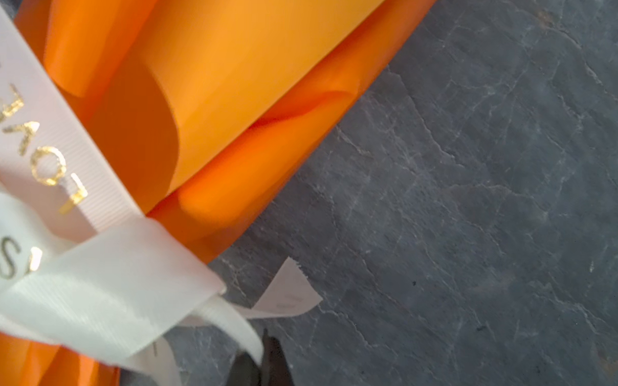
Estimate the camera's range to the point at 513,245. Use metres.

0.206 metres

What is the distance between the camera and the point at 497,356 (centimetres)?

20.1 centimetres

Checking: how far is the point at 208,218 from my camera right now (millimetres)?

97 millimetres

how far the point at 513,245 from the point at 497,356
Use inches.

2.1 inches

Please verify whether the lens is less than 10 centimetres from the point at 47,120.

yes

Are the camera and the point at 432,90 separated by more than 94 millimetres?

yes

